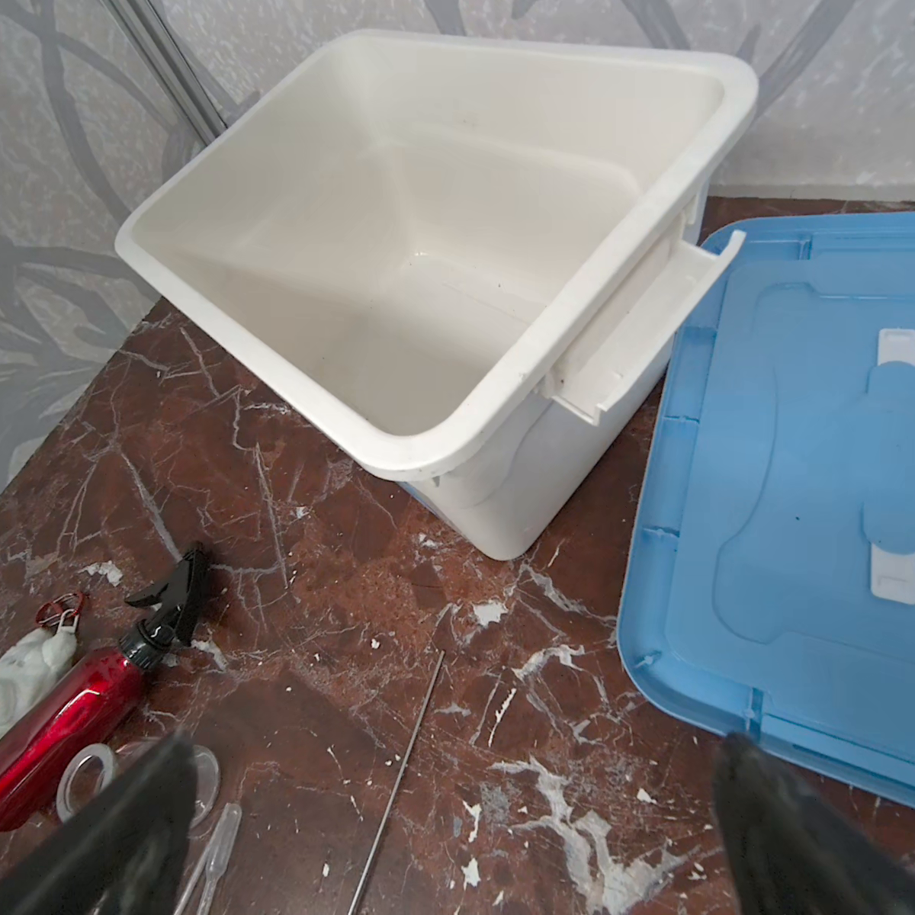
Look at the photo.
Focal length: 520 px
### If I put my fingers on the right side of the blue lid, from the camera's view, are they between the blue lid and the red spray bottle near 11,786? Answer in JSON.
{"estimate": "no"}

### Name the side of the red spray bottle near 11,786 where the blue lid is, right or left. Answer in JSON.
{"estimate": "right"}

### If you set aside whichever of the blue lid and the plush keychain is farther from the camera, is the plush keychain what remains? Answer in JSON.
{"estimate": "no"}

### For the plush keychain to switch to the other side of the gripper, must it move right or left in the camera's view? Answer in JSON.
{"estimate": "right"}

### Holding the gripper still, which way must the plush keychain be shifted, right or left as the camera sees it, to end up at the gripper? Answer in JSON.
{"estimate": "right"}

